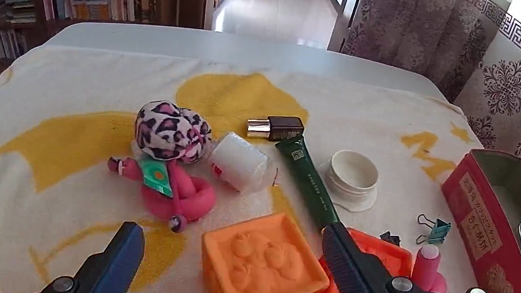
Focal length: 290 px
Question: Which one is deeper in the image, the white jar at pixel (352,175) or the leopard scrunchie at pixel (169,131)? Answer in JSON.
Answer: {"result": "white jar"}

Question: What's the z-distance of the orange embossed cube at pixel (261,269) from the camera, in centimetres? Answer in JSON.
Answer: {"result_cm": 13.9}

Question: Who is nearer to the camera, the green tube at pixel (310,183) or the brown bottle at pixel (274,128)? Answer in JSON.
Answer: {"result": "green tube"}

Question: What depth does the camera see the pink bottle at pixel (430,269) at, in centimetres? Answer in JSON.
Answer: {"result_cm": 12.2}

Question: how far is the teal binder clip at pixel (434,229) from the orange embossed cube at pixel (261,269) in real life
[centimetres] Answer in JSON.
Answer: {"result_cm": 18.3}

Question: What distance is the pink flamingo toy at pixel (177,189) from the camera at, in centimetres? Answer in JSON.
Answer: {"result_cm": 20.7}

